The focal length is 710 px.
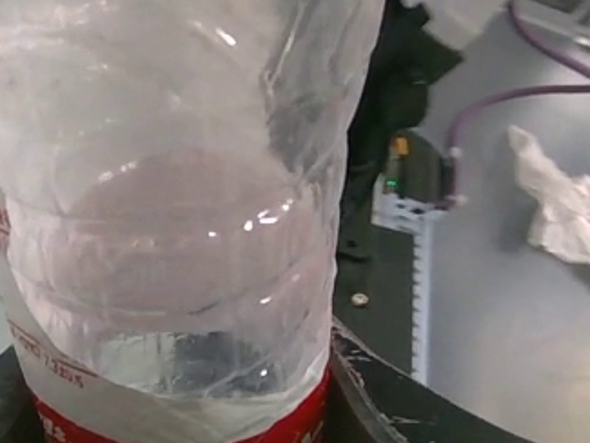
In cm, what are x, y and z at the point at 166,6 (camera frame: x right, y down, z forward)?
(-1.3, -2.1, 6.8)

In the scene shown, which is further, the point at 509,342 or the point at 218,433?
the point at 509,342

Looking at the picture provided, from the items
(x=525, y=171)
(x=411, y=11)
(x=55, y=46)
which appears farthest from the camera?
(x=525, y=171)

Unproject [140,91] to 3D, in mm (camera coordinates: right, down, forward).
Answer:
(-15, -13, 69)

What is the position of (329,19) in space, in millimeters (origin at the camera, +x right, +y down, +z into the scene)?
(4, -22, 78)

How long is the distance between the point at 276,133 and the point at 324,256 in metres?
0.020

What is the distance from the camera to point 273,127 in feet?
0.247

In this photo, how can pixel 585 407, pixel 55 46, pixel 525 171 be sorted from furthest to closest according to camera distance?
pixel 525 171
pixel 585 407
pixel 55 46

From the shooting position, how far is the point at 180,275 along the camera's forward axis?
0.241 ft

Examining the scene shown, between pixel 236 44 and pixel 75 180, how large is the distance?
0.021 m

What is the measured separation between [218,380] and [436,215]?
0.489m

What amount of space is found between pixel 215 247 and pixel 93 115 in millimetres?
18

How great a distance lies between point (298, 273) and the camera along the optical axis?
3.28 inches

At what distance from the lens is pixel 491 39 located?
27.89 inches

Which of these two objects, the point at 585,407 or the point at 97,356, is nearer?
the point at 97,356

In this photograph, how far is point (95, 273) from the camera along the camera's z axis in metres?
0.072

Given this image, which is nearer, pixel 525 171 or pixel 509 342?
pixel 509 342

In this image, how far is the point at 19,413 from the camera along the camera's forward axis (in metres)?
0.084

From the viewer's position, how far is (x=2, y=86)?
0.221 ft

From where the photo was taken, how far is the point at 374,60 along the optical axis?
17.39 inches

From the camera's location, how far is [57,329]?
0.247 feet

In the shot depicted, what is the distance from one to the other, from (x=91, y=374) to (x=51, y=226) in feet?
0.061
